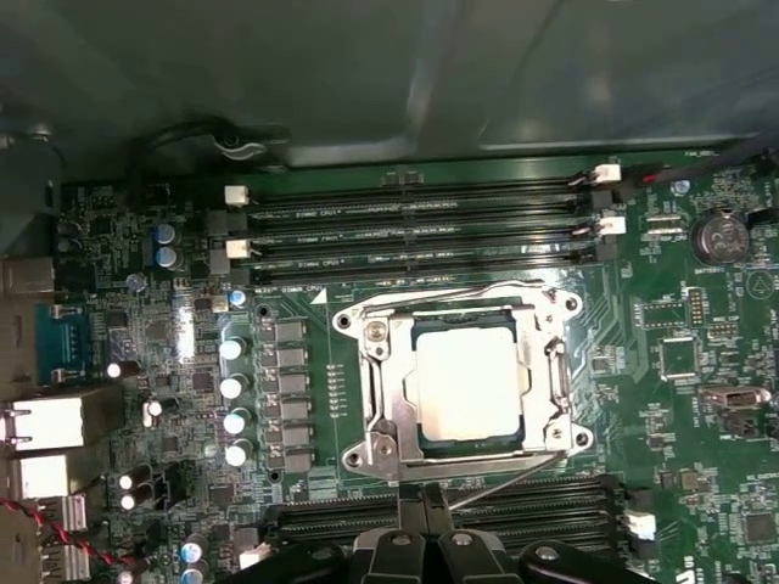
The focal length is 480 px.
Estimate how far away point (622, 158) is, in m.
0.202
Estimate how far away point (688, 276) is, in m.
0.203
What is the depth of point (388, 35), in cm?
11.4
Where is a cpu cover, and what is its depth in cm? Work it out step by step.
Position in the image: (387, 396)
Edge pixels: (362, 389), (568, 372)
Size in pixels = √((568 - 362)² + (389 - 372)²) = 207 px
Physical size ≈ 8.3 cm
Depth = focal length · physical size / size in pixels = 480 · 8.3 / 207 = 19.2 cm
